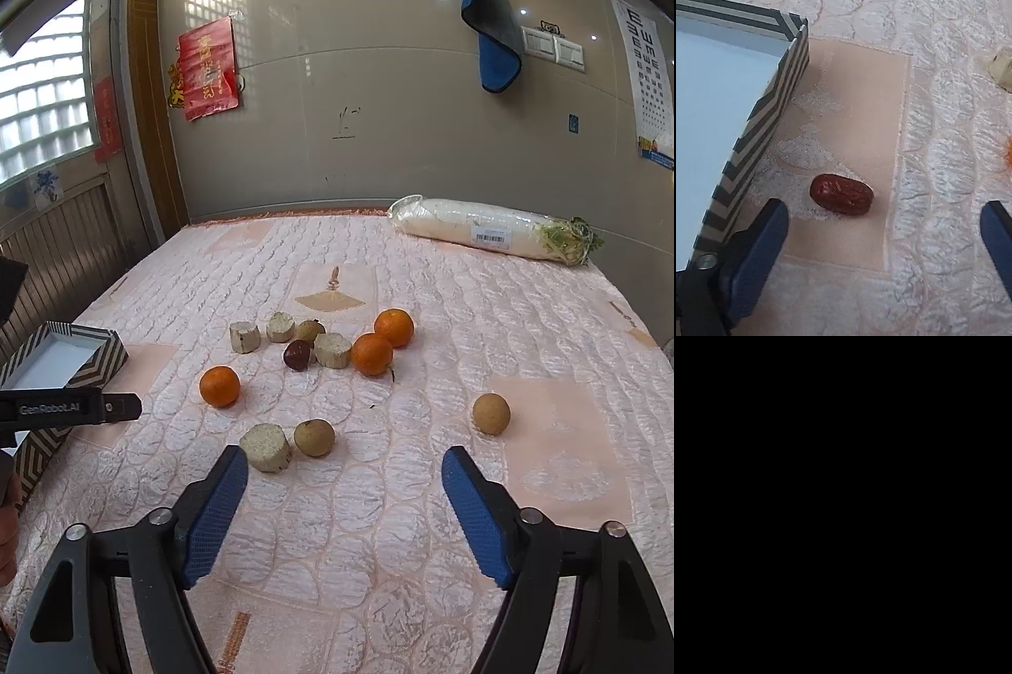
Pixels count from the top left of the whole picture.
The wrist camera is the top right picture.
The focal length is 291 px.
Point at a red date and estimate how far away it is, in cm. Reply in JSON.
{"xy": [842, 194], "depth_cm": 12.5}
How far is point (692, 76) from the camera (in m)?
0.149
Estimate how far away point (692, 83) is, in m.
0.147
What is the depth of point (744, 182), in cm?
11.7
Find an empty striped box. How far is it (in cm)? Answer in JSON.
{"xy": [764, 102], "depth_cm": 11.6}
